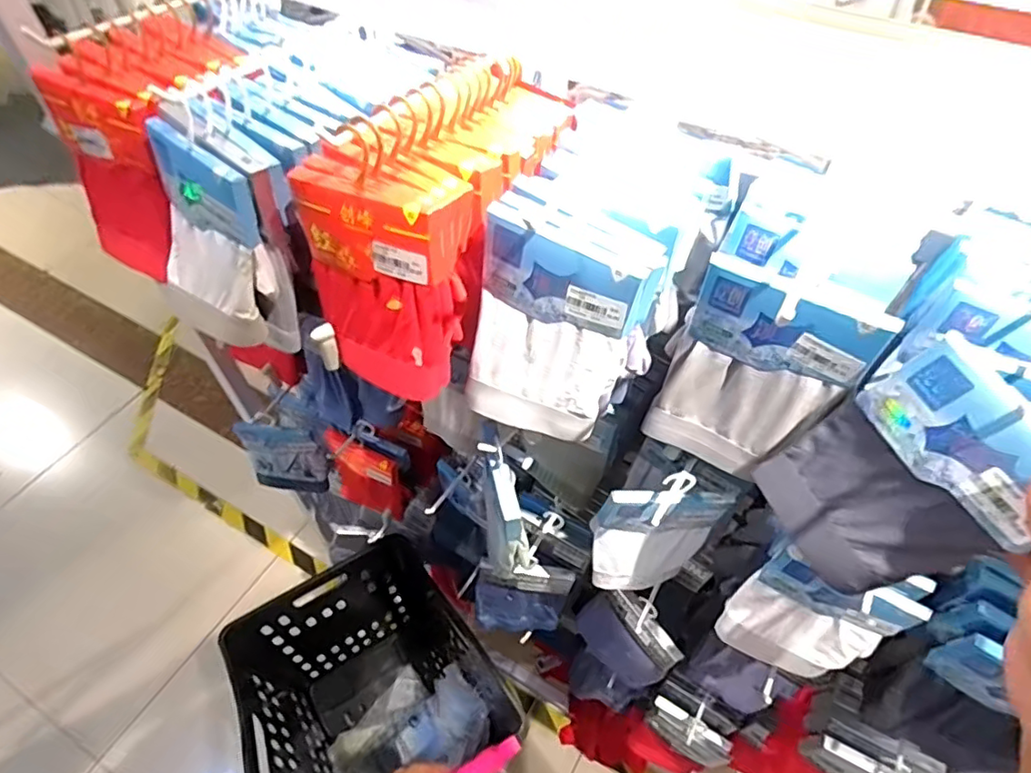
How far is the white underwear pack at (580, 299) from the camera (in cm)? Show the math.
Endpoints: (582, 206), (517, 429)
Physical span ≈ 18.6 cm
Apparent span = √((582 − 517)² + (429 − 206)²) = 232 px
Focal length ≈ 580 px
Depth = focal length × physical span / apparent span = 580 × 18.6 / 232 = 46.5 cm
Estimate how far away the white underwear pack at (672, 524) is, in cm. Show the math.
Endpoints: (690, 473), (601, 589)
Physical span ≈ 15.9 cm
Apparent span = √((690 − 601)² + (589 − 473)²) = 146 px
Depth = focal length × physical span / apparent span = 580 × 15.9 / 146 = 63.2 cm
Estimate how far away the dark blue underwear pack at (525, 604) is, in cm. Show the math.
Endpoints: (474, 598), (560, 620)
Physical span ≈ 13.2 cm
Apparent span = √((560 − 474)² + (620 − 598)²) = 89 px
Depth = focal length × physical span / apparent span = 580 × 13.2 / 89 = 86.0 cm
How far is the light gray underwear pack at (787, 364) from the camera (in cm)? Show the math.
Endpoints: (814, 280), (726, 473)
Physical span ≈ 16.2 cm
Apparent span = √((814 − 726)² + (473 − 280)²) = 212 px
Depth = focal length × physical span / apparent span = 580 × 16.2 / 212 = 44.3 cm
